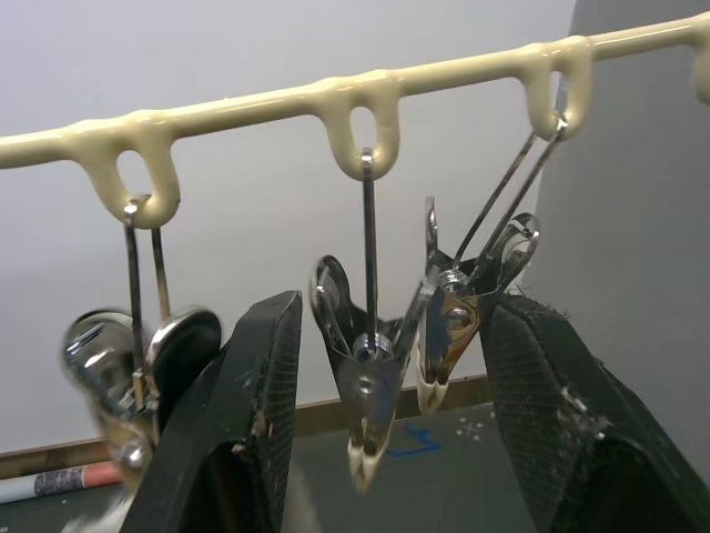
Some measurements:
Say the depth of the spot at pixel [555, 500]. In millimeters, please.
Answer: 66
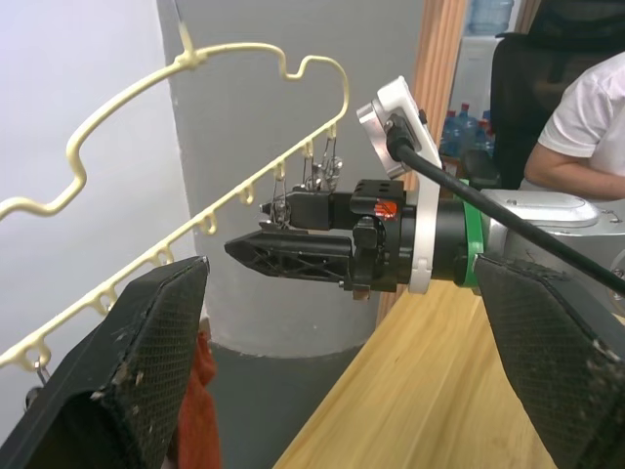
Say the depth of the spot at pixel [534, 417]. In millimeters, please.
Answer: 76
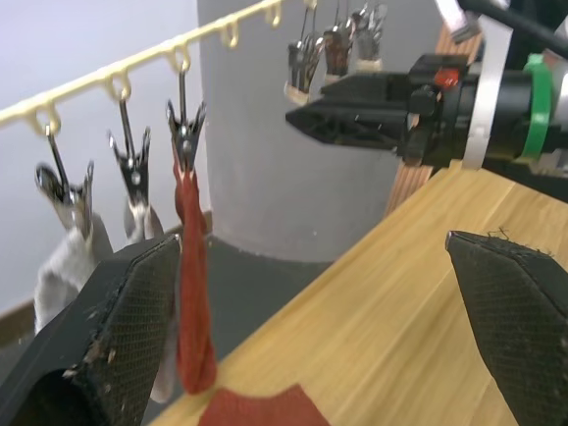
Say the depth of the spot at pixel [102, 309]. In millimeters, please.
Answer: 64
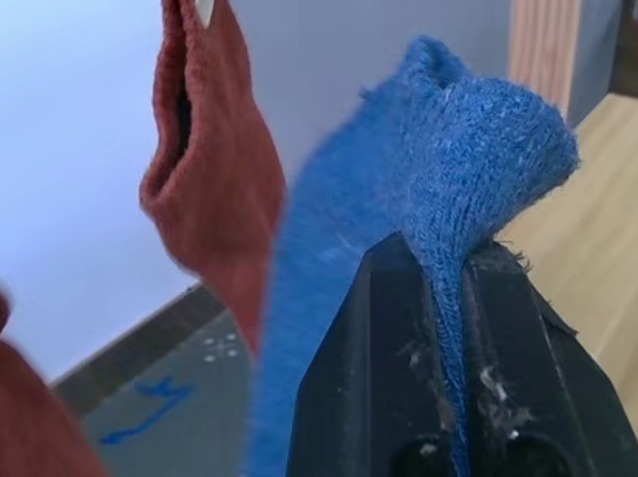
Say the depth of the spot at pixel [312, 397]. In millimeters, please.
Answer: 67
